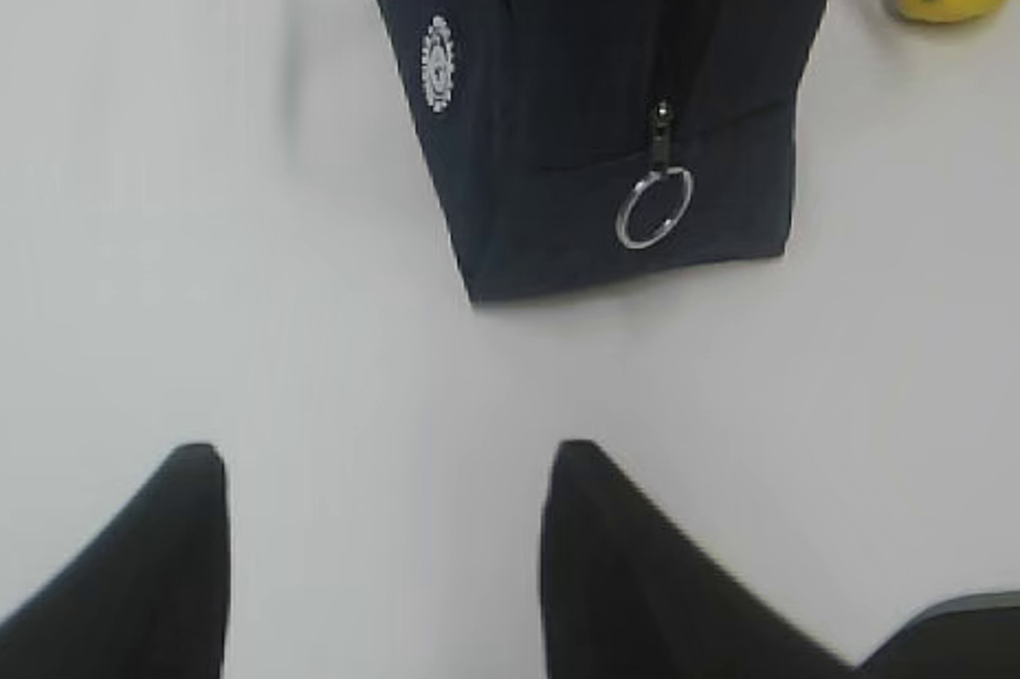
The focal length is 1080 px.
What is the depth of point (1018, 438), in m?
0.29
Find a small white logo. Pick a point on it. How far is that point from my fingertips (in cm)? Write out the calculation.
Where the fingertips would meet: at (387, 553), depth ≈ 12.0 cm
Small white logo: at (438, 49), depth ≈ 31.6 cm
Ahead = object depth - fingertip depth = 31.6 - 12.0 = 19.6 cm
Right of the fingertips ≈ 1.9 cm
Down from the fingertips ≈ -8.9 cm
Straight-line distance = √(ahead² + right² + down²) = √(19.6² + 1.9² + (-8.9)²) = 21.6 cm
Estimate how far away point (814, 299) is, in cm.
32.1
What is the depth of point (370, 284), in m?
0.34
